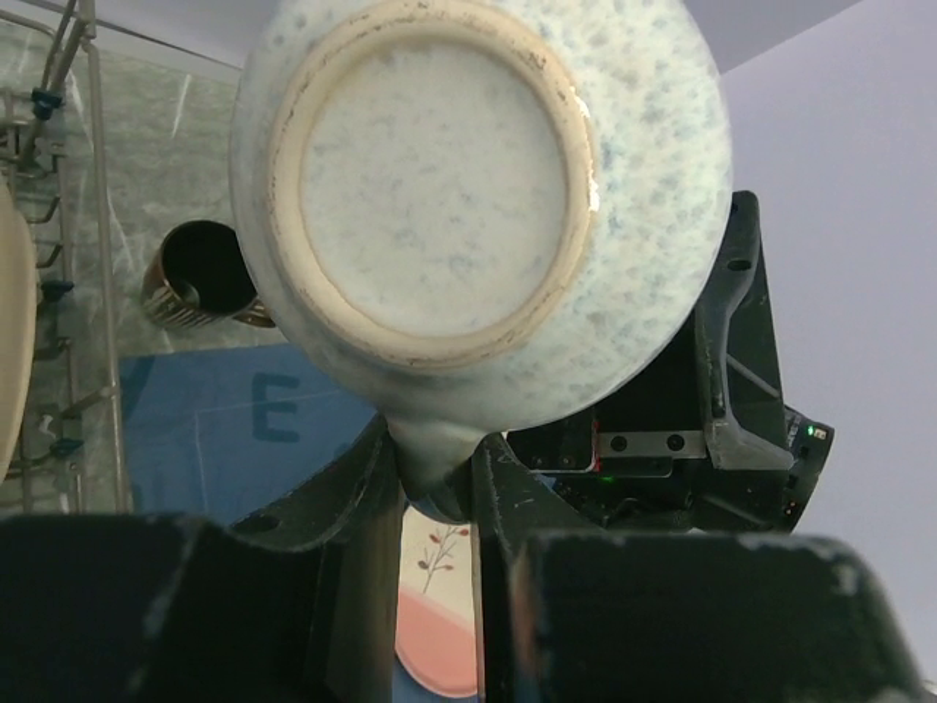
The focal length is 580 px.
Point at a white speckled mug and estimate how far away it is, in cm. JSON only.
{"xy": [483, 189], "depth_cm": 9.8}
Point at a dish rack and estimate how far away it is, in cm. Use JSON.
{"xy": [60, 472], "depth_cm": 36.8}
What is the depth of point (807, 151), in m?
0.622
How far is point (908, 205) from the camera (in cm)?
56.5
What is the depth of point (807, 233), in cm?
62.8
